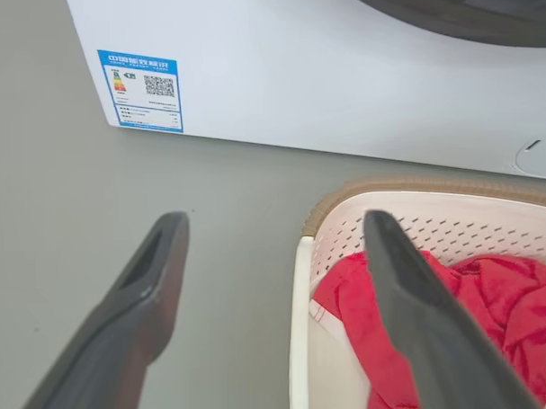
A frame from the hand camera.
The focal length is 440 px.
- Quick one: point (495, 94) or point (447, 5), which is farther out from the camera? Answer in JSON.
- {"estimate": "point (495, 94)"}
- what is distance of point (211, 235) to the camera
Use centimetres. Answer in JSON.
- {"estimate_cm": 45.1}
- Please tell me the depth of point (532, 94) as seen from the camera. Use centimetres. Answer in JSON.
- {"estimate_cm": 36.7}
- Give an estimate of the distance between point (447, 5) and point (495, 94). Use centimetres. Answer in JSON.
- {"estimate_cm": 13.6}
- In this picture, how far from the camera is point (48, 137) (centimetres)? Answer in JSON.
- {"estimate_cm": 47.9}
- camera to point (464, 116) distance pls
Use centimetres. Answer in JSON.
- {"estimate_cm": 40.1}
